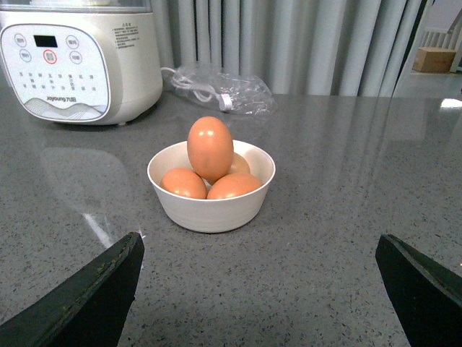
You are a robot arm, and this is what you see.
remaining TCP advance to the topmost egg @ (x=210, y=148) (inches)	6.1
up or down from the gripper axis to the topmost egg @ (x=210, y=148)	down
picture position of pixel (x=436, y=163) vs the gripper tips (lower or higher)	higher
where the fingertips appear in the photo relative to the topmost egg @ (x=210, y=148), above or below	below
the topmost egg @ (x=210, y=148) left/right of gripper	left
